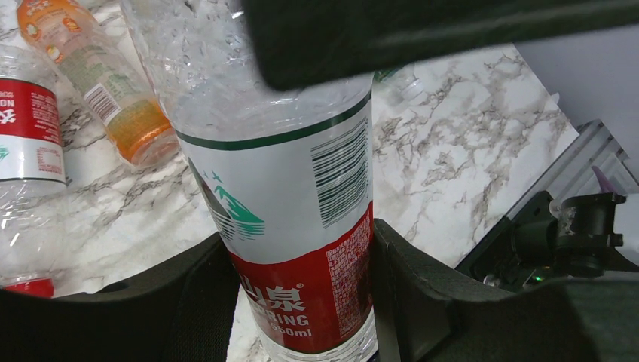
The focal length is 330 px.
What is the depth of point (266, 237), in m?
0.090
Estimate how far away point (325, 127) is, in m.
0.076
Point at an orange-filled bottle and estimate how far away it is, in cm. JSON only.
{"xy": [60, 30], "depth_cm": 29.8}
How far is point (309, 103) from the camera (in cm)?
7.3
